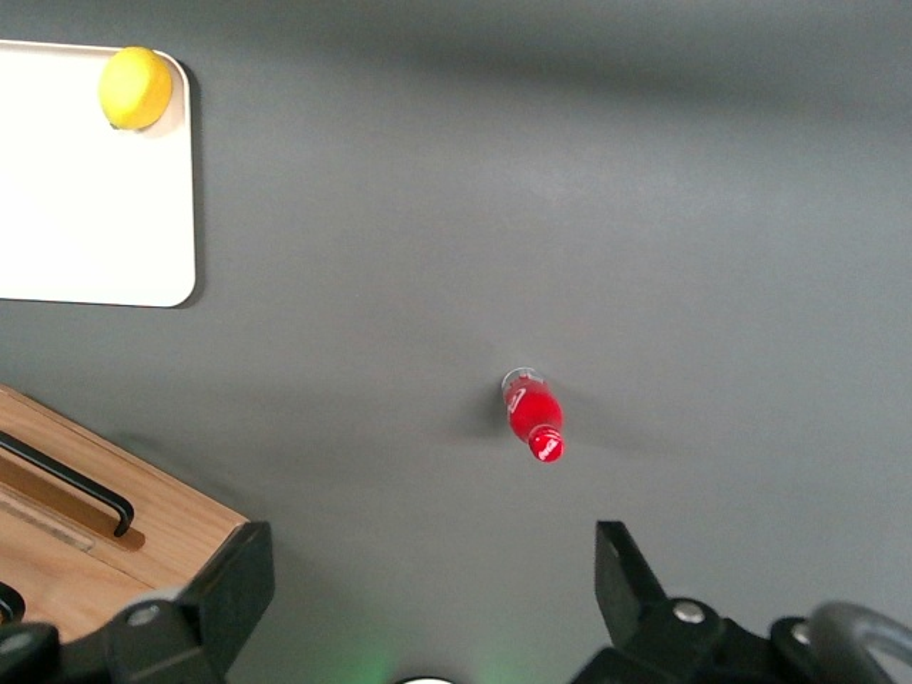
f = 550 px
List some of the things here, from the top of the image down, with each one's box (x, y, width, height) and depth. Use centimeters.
1. white tray: [0, 40, 195, 266]; 59.0 cm
2. yellow lemon: [98, 47, 74, 83]; 52.8 cm
3. red soda bottle: [502, 368, 62, 95]; 50.2 cm
4. wooden drawer box: [0, 385, 247, 256]; 52.8 cm

